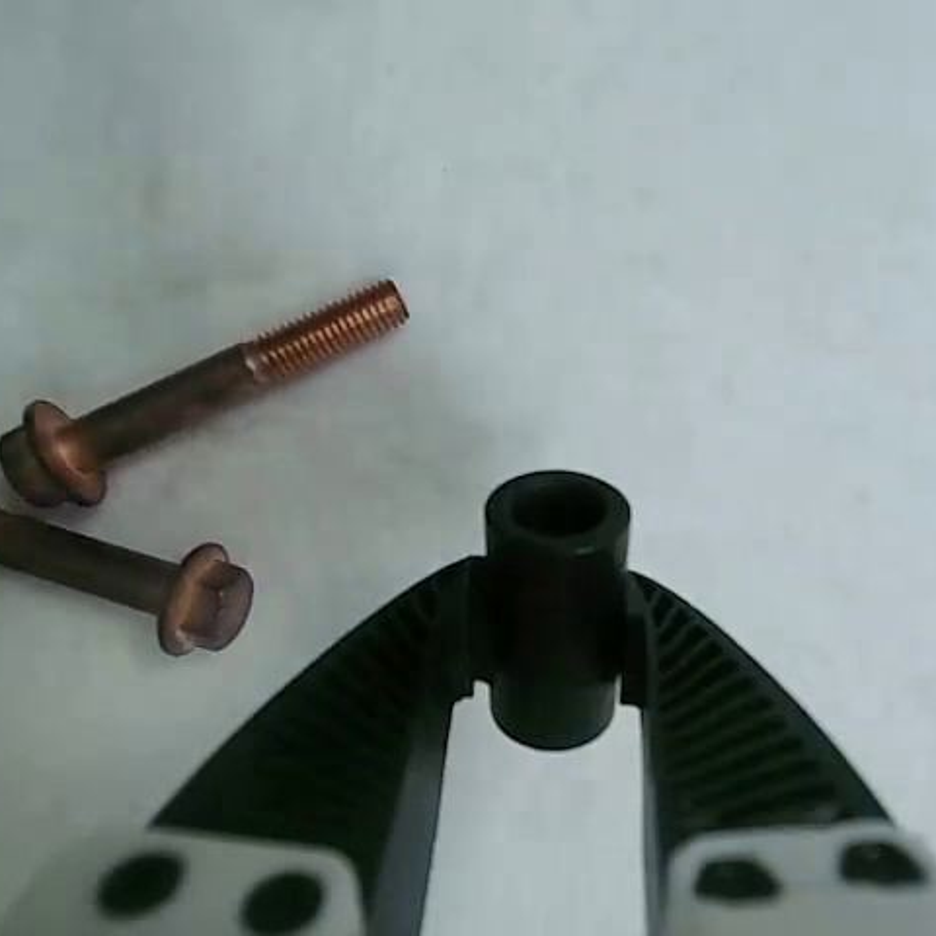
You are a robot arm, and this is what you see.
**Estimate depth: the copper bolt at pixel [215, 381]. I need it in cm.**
The camera is 15.9 cm from the copper bolt at pixel [215, 381].

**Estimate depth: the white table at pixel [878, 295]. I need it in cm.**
The camera is 17.1 cm from the white table at pixel [878, 295].

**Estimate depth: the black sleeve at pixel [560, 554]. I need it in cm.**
The camera is 11.6 cm from the black sleeve at pixel [560, 554].

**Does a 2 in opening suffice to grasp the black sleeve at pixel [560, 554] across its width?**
Yes.

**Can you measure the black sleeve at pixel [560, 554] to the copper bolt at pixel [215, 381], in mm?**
My estimate is 82 mm.

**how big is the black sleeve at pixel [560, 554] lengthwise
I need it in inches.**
That's around 1.7 in.

